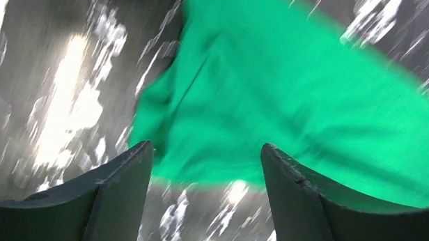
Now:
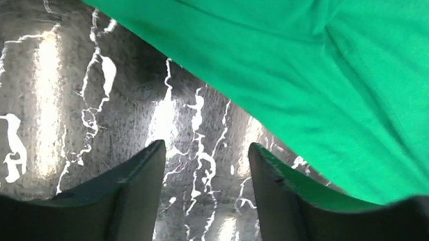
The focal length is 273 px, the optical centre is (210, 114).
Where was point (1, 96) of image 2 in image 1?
[147, 74]
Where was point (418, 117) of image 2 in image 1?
[401, 148]
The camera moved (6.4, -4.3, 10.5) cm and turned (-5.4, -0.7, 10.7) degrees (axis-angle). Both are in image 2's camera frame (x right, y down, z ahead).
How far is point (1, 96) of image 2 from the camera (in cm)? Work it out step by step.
Match in image 1: (147, 74)
Lens distortion: small
Without the rotation = (147, 74) rotated by (5.4, 0.7, -10.7) degrees = (141, 60)
Shift in x = 141 - 1 = 140 px
Pixels from centre = 141 - 210 = -69 px
Depth = (focal length * move right - pixels from centre * move ahead) / shift = (273 * 6.4 - (-69) * 10.5) / 140 = (1747.2 - (-724.5)) / 140 = 2471.7 / 140 = 17.7 cm
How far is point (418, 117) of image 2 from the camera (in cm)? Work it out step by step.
Match in image 1: (401, 148)
Lens distortion: small
Without the rotation = (401, 148) rotated by (5.4, 0.7, -10.7) degrees = (406, 86)
Shift in y = 86 - 117 = -31 px
Pixels from centre = 86 - 114 = -28 px
Depth = (focal length * move down - pixels from centre * move ahead) / shift = (273 * (-4.3) - (-28) * 10.5) / (-31) = (-1173.9 - (-294)) / (-31) = -879.9 / (-31) = 28.4 cm
